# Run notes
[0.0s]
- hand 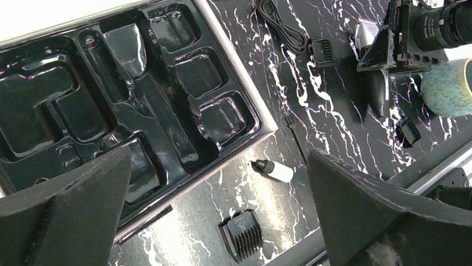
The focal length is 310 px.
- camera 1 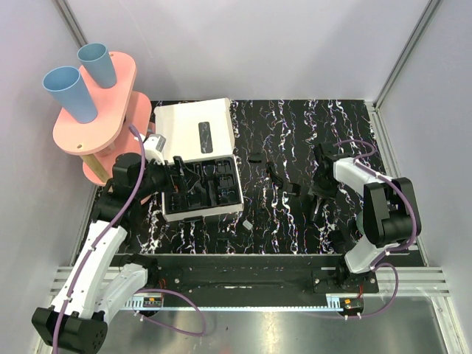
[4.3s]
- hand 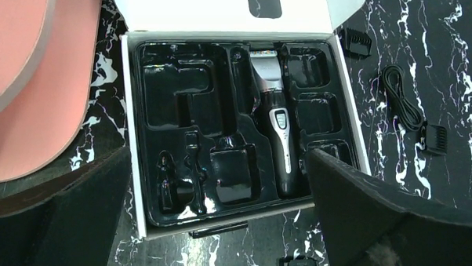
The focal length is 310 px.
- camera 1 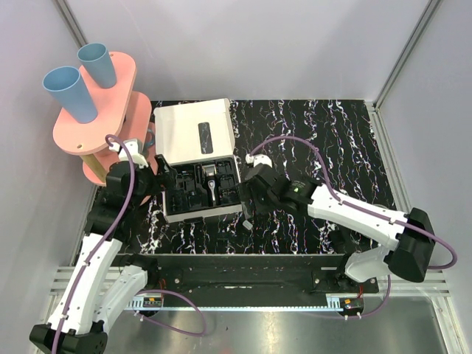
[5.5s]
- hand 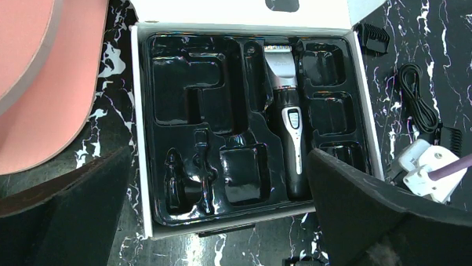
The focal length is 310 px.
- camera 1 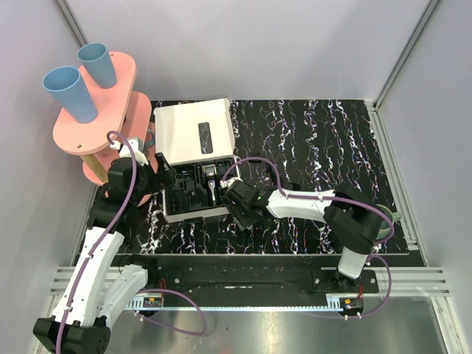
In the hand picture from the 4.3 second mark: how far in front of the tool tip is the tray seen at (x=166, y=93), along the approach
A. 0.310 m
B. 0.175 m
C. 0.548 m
B
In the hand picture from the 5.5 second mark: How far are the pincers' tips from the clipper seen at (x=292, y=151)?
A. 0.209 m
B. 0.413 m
A
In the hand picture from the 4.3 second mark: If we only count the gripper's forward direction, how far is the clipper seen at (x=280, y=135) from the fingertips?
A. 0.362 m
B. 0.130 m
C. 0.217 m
B
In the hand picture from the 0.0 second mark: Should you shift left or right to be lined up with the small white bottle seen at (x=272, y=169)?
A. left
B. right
B
